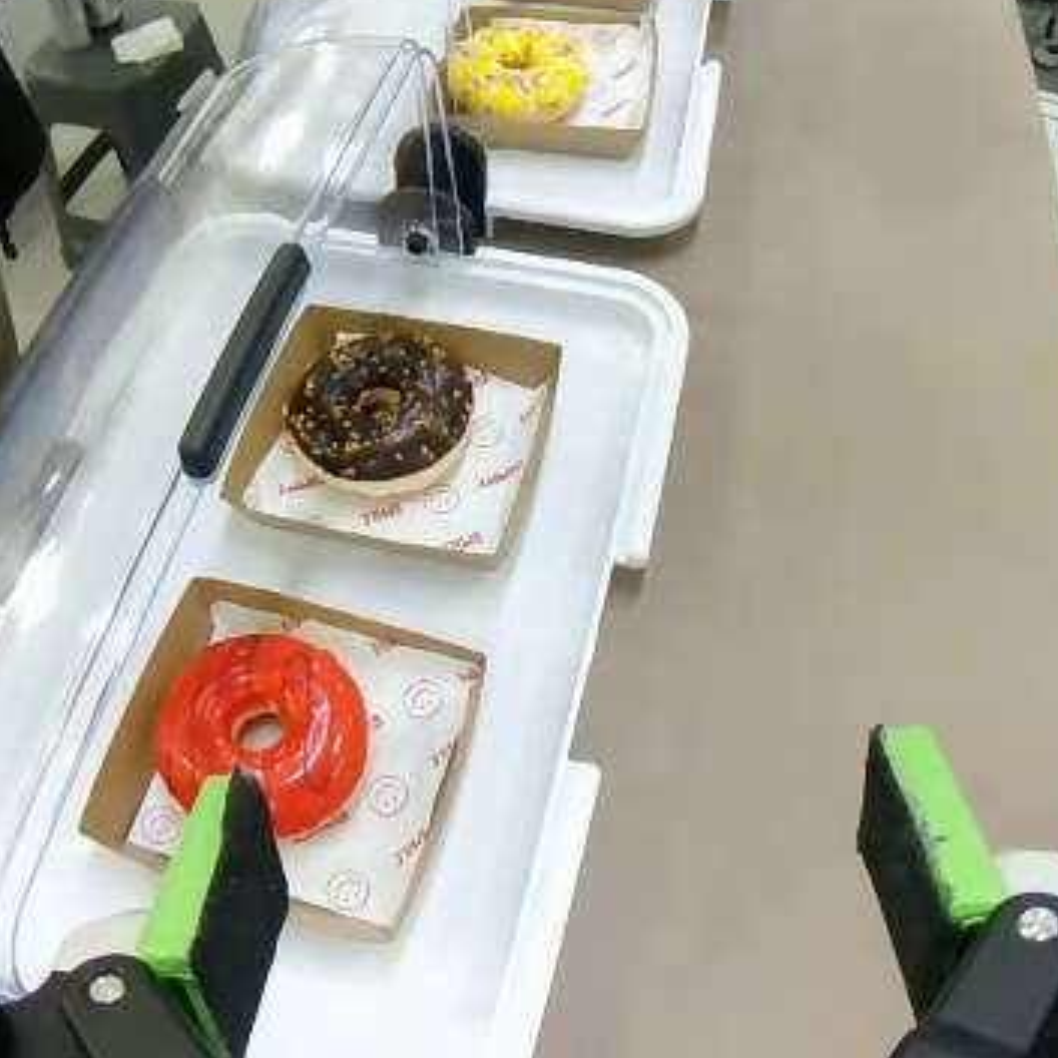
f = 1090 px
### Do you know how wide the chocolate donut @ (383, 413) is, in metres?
About 0.092 m

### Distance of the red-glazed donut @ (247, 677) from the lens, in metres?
About 0.450 m

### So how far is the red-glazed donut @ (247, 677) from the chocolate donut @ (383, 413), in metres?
About 0.151 m

